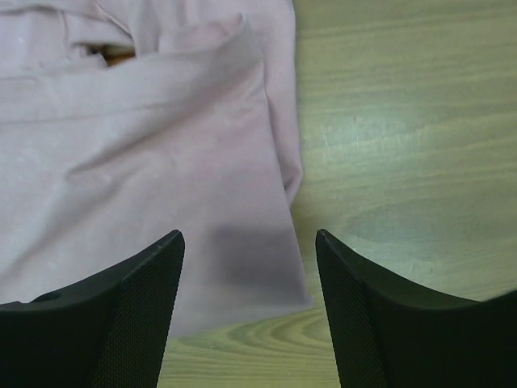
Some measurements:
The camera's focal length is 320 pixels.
sideways move needed to align with the cloth near column 176, row 137? A rough figure will do. Left by 0.05 m
What's the camera's distance to the cloth near column 176, row 137? A rough figure will do. Approx. 0.21 m
